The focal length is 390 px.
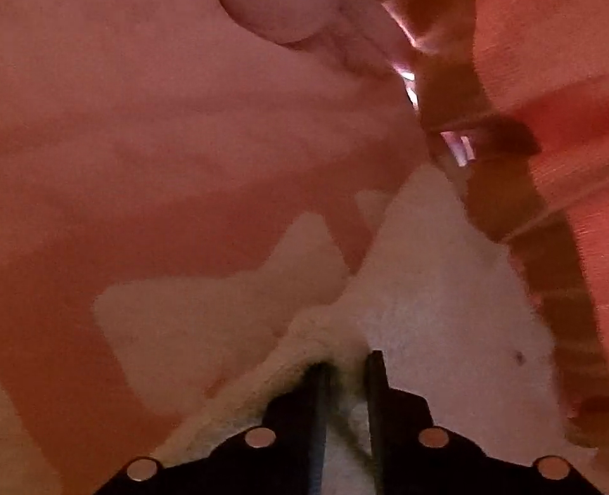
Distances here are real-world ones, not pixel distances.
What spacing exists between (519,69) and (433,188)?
0.348 ft

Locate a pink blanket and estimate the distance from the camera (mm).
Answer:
(94, 134), 116 mm

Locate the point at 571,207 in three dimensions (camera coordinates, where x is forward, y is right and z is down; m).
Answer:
(0.254, 0.209, -0.034)

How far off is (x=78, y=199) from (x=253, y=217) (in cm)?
7.1

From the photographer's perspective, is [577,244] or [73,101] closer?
[73,101]

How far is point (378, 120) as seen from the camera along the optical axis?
256 mm

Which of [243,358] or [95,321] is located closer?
[95,321]

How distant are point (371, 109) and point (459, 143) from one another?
0.114 metres

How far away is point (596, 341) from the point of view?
0.975 ft

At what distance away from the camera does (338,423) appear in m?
0.123

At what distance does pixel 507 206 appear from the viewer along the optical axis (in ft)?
0.923

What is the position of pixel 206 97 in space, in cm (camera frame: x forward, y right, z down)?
(15.8, -4.4, -6.5)

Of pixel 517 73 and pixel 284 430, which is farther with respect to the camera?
pixel 517 73

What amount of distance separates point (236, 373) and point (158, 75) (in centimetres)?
12.1

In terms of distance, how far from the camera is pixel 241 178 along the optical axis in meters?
0.158

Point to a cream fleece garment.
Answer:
(448, 293)

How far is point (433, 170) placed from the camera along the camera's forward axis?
28.0cm

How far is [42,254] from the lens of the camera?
9.3cm

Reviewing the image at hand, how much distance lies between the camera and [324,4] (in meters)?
0.207
